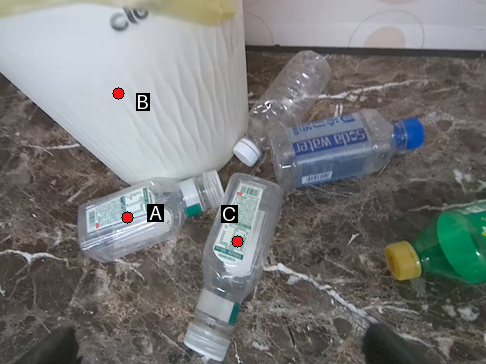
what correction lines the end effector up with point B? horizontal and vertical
Left 3.0 inches, up 1.4 inches.
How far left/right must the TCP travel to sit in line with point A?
Left 3.7 inches.
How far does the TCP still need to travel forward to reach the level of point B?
6.6 inches.
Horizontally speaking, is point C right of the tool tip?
Yes.
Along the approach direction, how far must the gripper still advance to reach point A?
7.8 inches.
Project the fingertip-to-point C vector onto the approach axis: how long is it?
6.3 inches.
